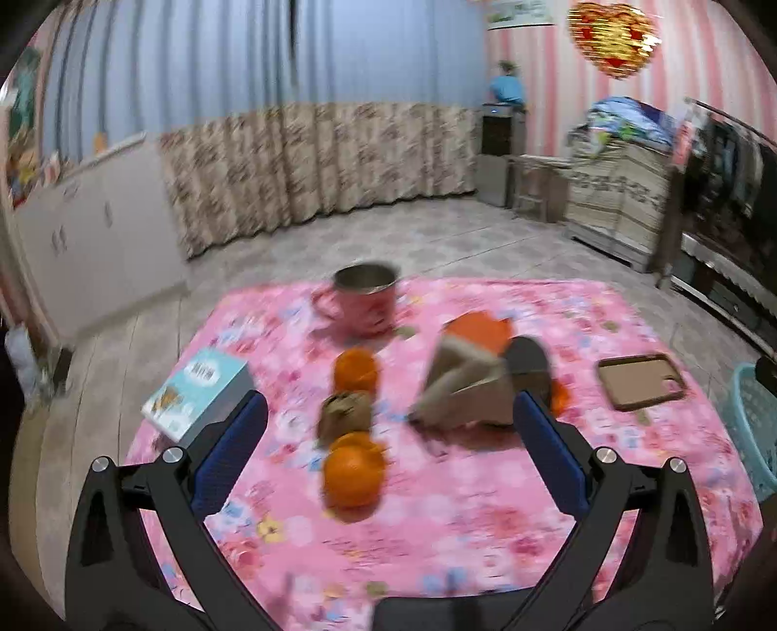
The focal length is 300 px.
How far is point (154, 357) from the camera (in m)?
0.99
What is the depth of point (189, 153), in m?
1.50
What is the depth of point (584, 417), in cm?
24.3
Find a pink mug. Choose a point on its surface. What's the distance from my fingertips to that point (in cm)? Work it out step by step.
Where the fingertips would meet: at (387, 387), depth ≈ 13.1 cm
Pink mug: at (354, 292), depth ≈ 32.1 cm
Ahead = object depth − fingertip depth = 32.1 − 13.1 = 19.0 cm
Right of the fingertips ≈ -3.6 cm
Down from the fingertips ≈ -5.3 cm
Distance = √(ahead² + right² + down²) = √(19.0² + (-3.6)² + (-5.3)²) = 20.1 cm
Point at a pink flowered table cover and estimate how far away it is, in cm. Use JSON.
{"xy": [470, 520], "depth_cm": 17.6}
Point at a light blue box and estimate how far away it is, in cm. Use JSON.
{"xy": [200, 395], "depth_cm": 22.5}
